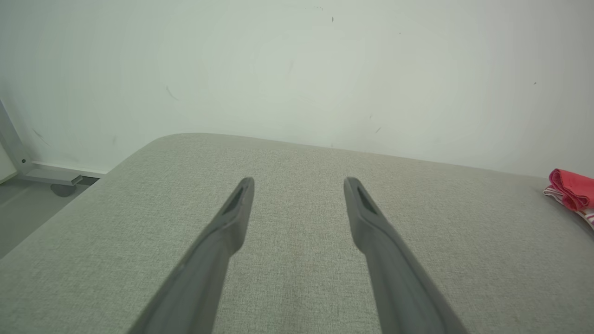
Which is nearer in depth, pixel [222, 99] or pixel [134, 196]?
Pixel [134, 196].
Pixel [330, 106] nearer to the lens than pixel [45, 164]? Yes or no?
Yes.
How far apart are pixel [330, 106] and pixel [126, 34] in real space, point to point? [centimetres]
Approximately 53.5 cm.
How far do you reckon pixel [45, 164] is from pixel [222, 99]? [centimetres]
Approximately 67.9 cm.
